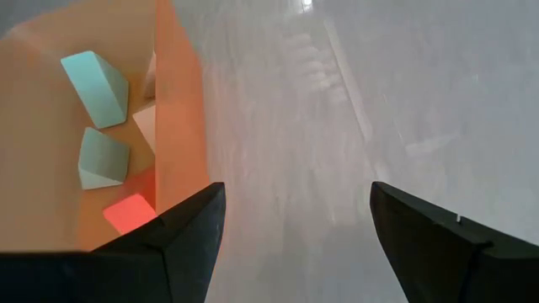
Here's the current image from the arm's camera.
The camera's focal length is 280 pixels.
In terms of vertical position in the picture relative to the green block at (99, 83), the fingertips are further down.
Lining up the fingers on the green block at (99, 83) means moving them 0.142 m left and 0.031 m up.
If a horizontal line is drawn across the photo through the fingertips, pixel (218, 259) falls below it.
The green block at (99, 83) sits 0.212 m from the camera.
